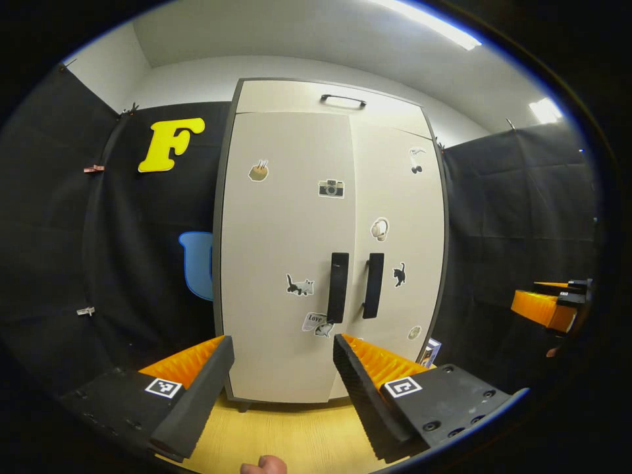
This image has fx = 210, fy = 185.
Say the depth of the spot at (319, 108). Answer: 41.9 centimetres.
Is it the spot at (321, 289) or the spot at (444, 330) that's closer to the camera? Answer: The spot at (321, 289).
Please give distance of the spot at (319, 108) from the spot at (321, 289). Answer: 46.4 centimetres.
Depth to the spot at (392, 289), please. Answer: 43.7 centimetres.
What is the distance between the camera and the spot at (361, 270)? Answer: 42.3 centimetres.
